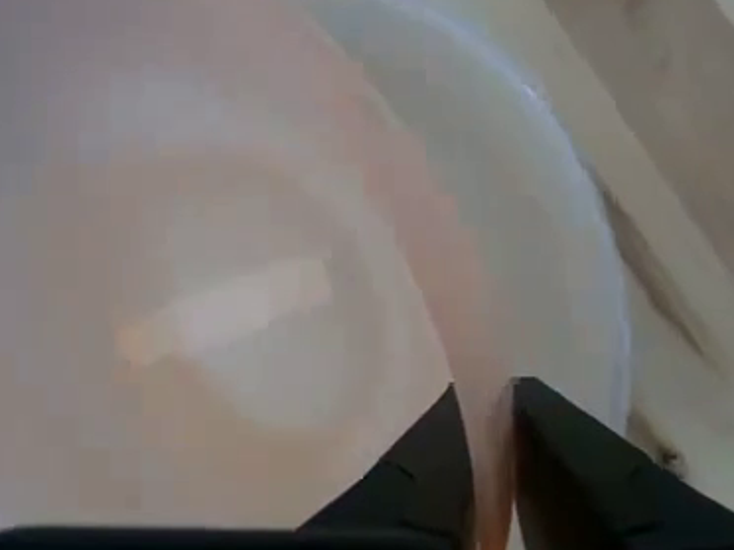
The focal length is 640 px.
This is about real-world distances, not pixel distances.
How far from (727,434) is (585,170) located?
0.319 ft

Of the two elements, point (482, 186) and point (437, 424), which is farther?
point (482, 186)

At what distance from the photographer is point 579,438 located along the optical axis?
7.6 centimetres

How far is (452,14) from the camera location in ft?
0.755

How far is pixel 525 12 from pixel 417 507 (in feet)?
0.665

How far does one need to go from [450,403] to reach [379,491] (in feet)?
0.094

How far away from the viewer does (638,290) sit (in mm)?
202

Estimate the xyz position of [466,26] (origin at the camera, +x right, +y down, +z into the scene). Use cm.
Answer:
(3.6, -8.8, 22.8)

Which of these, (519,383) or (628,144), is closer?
(519,383)

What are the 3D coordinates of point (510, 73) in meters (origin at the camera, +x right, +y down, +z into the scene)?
(0.050, -0.070, 0.221)

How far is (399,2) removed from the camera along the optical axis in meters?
0.235

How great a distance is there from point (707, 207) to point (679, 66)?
48mm

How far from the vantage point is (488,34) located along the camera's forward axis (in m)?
0.226

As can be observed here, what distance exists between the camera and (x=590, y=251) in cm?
20.8

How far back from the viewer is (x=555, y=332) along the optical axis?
0.211m

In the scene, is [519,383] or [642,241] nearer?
[519,383]

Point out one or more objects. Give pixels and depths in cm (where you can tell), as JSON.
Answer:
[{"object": "large white bowl", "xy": [575, 239], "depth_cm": 21.0}, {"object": "translucent peach bowl", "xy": [192, 318]}]

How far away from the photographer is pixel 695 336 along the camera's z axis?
0.195 metres
